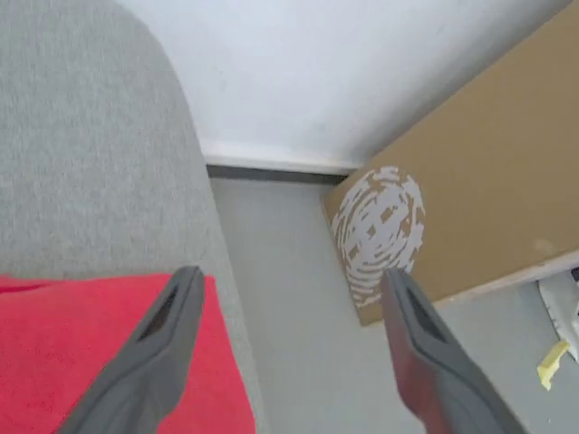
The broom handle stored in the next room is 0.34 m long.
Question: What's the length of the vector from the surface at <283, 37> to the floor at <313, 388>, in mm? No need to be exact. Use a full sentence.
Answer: distance from the surface at <283, 37> to the floor at <313, 388> is roughly 453 millimetres

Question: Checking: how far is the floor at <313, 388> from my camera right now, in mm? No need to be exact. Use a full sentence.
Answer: The camera sees the floor at <313, 388> at a depth of 616 millimetres.

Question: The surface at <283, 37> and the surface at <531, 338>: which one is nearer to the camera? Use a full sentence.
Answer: Comparing the surface at <283, 37> and the surface at <531, 338>, the smaller distance from the camera belongs to the surface at <283, 37>.

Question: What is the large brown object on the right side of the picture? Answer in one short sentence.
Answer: It looks like a piece of cardboard, perhaps the side of a box.

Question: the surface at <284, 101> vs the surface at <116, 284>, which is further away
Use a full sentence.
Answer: When the surface at <284, 101> and the surface at <116, 284> are compared by camera distance, the farther is the surface at <284, 101>.

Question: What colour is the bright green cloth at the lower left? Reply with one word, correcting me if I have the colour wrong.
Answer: Red

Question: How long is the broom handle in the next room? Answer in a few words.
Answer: 0.34 m

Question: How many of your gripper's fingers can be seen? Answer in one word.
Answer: Two

